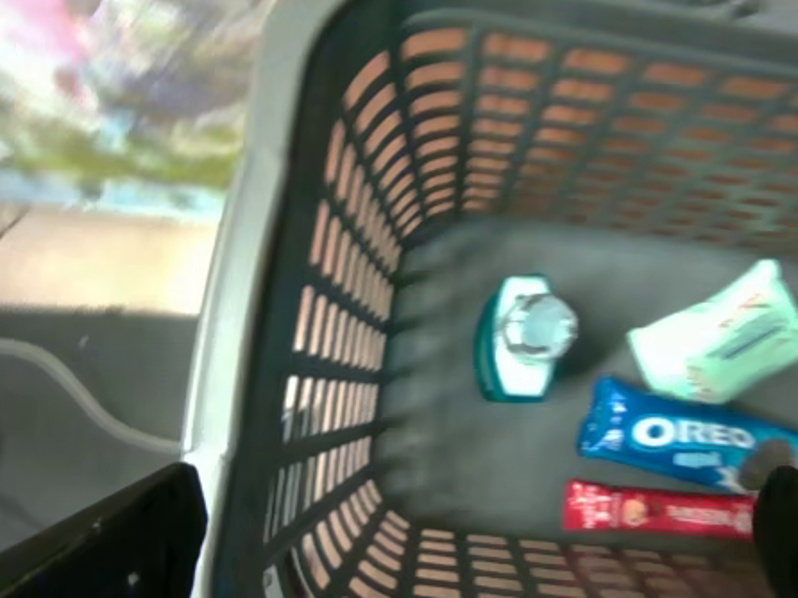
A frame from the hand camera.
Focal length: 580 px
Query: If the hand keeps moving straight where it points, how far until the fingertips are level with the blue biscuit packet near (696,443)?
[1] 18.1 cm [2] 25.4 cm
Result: [2] 25.4 cm
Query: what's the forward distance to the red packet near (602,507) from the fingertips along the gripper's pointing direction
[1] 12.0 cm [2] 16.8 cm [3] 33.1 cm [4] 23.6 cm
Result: [4] 23.6 cm
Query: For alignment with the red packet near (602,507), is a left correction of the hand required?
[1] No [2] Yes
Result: [1] No
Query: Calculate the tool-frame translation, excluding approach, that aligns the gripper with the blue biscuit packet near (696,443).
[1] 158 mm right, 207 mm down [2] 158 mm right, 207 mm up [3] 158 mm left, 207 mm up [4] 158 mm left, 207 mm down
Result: [1] 158 mm right, 207 mm down
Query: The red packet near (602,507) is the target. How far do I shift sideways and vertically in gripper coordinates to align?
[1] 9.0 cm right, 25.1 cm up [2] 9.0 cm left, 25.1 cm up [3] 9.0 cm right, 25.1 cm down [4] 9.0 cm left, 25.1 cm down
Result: [3] 9.0 cm right, 25.1 cm down
